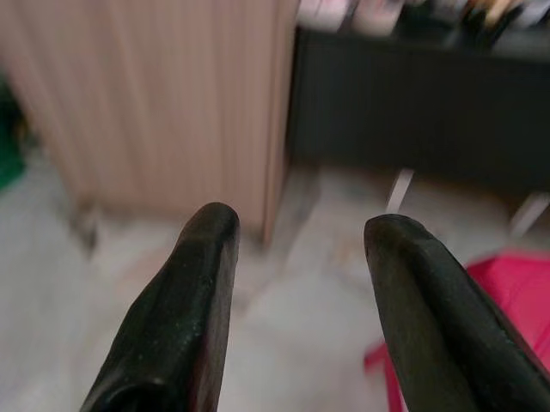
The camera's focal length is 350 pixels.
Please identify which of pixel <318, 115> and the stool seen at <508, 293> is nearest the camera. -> The stool seen at <508, 293>.
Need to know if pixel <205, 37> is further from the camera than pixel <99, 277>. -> No.
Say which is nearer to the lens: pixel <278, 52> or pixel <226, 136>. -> Pixel <278, 52>.
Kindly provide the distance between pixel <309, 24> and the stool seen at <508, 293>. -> Approximately 614 millimeters.
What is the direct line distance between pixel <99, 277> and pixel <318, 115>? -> Approximately 686 millimeters.
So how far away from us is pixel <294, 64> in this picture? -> Approximately 786 millimeters.
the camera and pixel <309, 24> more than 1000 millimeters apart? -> No.
